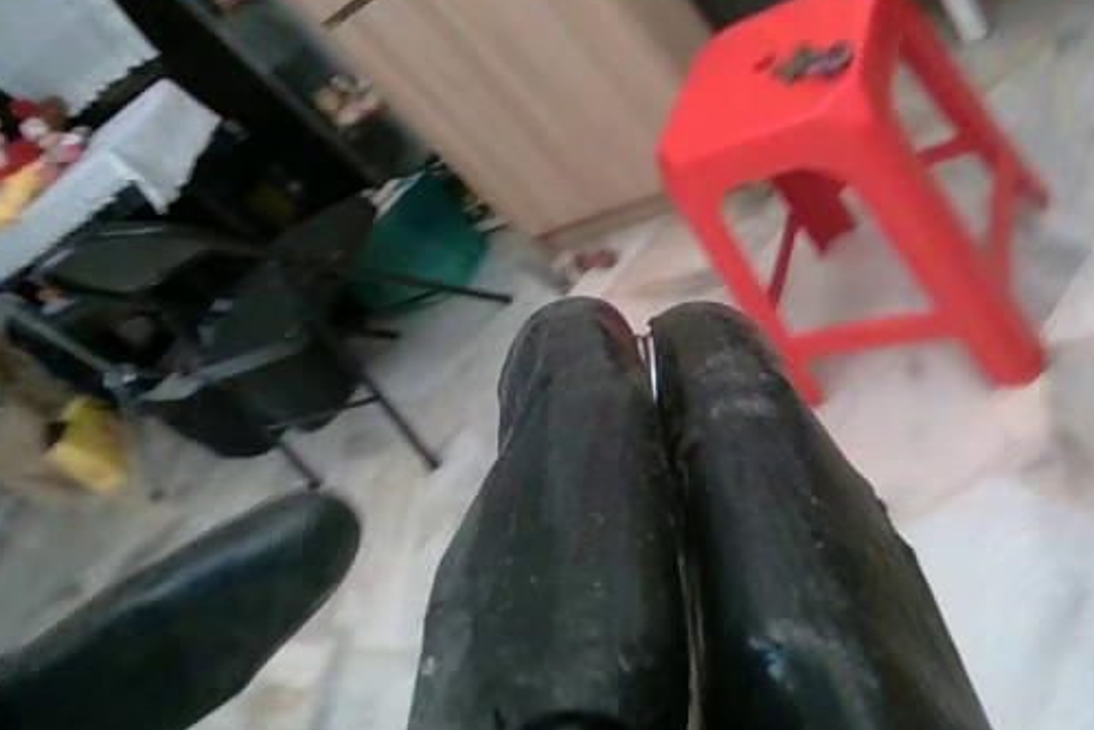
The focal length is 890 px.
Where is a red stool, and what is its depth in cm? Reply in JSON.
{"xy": [821, 132], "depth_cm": 87.8}
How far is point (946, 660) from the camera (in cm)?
6.0
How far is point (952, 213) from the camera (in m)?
0.94
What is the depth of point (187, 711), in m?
0.17
